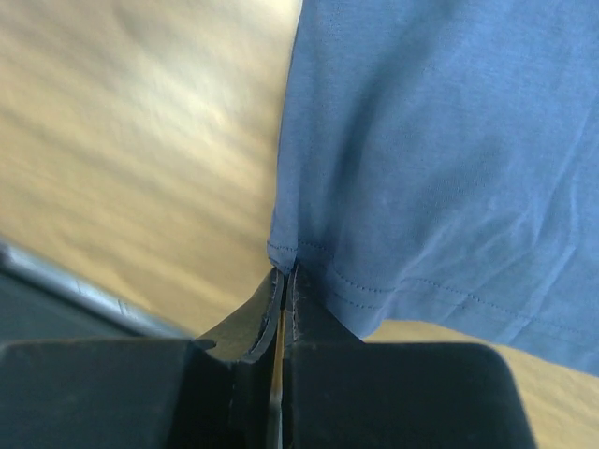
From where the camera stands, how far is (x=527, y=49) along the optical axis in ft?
0.38

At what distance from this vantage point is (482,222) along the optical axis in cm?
14.0

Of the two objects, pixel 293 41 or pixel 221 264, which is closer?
pixel 293 41

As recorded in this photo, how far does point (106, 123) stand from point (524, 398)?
0.23 m

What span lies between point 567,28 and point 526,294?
99 millimetres

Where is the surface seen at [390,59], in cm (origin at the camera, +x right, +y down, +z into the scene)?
(2.9, -5.4, 11.9)

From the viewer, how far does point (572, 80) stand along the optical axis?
4.59 inches

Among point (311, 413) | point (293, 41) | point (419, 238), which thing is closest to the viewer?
point (311, 413)

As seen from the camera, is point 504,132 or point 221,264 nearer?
point 504,132

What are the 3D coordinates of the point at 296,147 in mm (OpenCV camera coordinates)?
(-2, -29, 133)

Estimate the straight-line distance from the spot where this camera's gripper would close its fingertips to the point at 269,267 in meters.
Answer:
0.01

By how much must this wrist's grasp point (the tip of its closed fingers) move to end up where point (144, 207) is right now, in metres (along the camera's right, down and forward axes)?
(-0.058, -0.027, 0.000)

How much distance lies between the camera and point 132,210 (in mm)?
150

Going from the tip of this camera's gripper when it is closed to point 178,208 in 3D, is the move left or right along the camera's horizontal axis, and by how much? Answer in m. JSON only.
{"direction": "left", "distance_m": 0.044}

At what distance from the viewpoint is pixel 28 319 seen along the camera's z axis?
0.582 ft

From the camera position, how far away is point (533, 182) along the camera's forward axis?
0.433 feet

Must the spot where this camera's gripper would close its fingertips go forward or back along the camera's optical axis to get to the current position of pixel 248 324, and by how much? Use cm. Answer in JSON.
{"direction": "back", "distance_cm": 6.2}

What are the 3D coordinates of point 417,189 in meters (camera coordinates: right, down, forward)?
(0.043, -0.014, 0.136)

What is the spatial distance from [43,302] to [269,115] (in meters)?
0.14

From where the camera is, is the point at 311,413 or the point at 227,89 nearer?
the point at 311,413

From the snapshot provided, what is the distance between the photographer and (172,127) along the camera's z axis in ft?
0.44

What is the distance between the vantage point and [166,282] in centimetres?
16.5

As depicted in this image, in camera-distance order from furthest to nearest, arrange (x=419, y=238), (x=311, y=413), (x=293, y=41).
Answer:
1. (x=419, y=238)
2. (x=293, y=41)
3. (x=311, y=413)

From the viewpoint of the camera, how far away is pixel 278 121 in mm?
132

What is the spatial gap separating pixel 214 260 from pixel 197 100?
0.07 meters

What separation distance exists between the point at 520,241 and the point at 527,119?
0.05 metres

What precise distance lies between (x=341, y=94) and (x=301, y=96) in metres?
0.01
